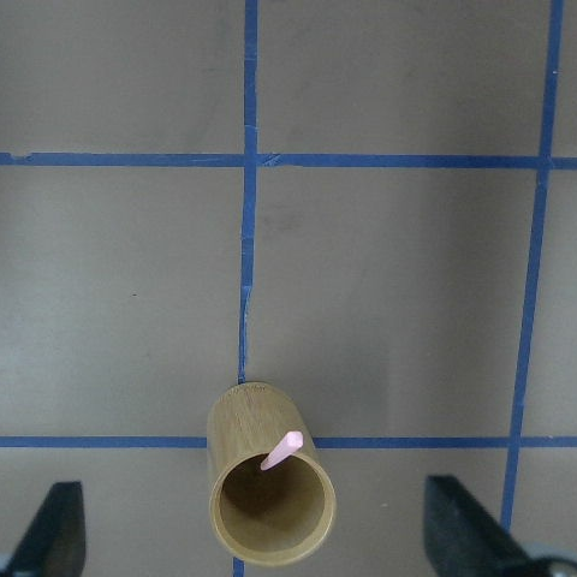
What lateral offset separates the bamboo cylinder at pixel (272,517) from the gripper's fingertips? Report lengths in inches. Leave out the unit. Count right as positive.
1.3
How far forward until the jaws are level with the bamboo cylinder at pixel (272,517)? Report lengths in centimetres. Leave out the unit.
23.0
